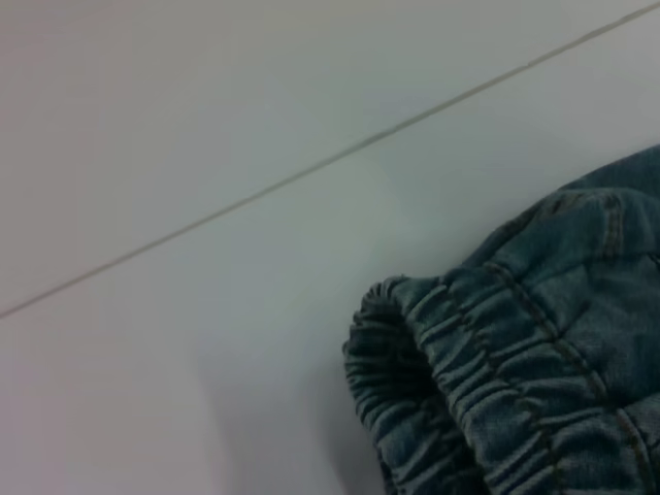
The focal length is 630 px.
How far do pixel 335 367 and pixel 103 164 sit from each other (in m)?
0.186

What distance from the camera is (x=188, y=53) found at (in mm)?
413

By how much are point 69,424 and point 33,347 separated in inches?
1.82

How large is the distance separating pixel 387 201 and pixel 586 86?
13.6 centimetres

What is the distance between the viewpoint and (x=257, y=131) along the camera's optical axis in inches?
14.20

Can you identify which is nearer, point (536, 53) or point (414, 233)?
point (414, 233)

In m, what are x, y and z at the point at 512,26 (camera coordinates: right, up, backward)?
(0.116, 0.139, -0.390)

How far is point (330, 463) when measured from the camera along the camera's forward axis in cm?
24.5

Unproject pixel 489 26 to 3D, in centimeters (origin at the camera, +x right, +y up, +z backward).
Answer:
(10.3, 14.0, -39.3)

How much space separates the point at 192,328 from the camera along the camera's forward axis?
0.939ft

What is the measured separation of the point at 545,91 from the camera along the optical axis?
0.354m

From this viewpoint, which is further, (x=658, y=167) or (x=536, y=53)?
(x=536, y=53)

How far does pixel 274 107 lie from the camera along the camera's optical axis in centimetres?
37.1

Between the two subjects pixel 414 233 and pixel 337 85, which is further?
pixel 337 85

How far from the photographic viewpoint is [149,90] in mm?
394

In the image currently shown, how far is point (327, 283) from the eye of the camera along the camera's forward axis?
0.293m

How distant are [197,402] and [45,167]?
0.596ft

